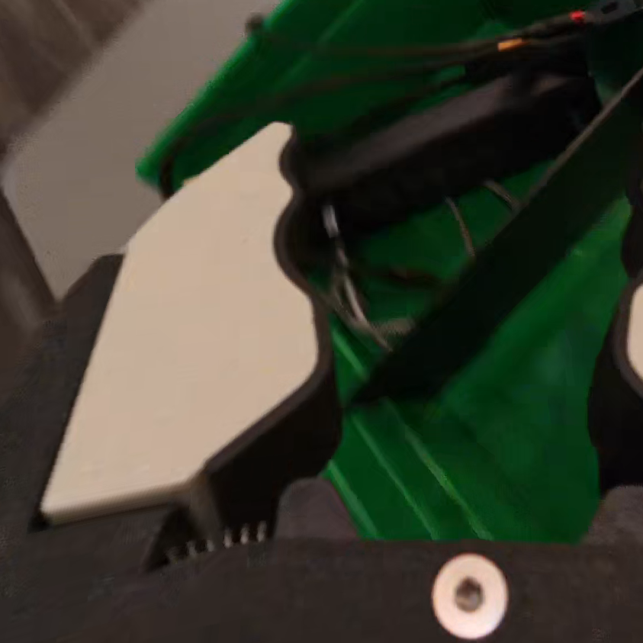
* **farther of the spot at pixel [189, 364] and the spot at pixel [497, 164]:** the spot at pixel [497, 164]
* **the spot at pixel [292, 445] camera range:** 7.7 cm
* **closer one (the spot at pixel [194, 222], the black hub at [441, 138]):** the spot at pixel [194, 222]
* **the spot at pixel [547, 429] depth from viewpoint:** 27.2 cm
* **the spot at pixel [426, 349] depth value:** 25.2 cm
